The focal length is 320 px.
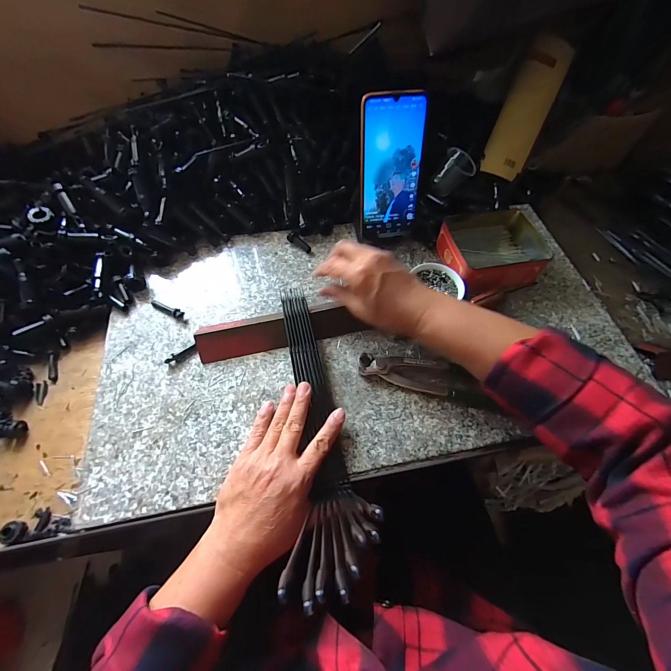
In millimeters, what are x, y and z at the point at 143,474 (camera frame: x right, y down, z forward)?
(-189, 137, 310)

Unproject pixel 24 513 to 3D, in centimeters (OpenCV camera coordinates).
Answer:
(-30.6, 17.5, 31.0)

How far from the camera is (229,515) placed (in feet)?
0.899

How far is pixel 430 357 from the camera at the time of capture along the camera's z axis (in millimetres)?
385

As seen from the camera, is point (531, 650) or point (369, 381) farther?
point (369, 381)

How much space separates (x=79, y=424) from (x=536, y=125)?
79.6 centimetres

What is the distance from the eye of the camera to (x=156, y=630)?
8.83 inches

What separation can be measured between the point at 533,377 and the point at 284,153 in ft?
1.466

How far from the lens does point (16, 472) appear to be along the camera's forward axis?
330 mm

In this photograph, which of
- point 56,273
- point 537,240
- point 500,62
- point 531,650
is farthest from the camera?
point 500,62

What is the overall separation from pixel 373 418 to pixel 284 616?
0.977 feet

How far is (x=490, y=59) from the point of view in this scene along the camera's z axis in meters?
0.480

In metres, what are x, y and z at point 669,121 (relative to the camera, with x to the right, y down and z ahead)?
(0.599, -0.383, 0.565)

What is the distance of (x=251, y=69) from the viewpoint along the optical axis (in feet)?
1.502

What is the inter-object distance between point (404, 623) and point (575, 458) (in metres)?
0.210

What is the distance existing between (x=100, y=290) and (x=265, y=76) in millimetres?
376

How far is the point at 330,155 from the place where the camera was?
17.88 inches

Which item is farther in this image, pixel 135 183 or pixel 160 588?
pixel 135 183

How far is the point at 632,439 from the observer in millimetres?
219

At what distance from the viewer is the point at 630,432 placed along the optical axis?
21.9 centimetres

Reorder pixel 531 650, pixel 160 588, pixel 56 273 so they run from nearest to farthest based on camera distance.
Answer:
pixel 531 650
pixel 160 588
pixel 56 273

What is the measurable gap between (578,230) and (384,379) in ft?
1.564

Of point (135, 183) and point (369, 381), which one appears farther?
point (135, 183)
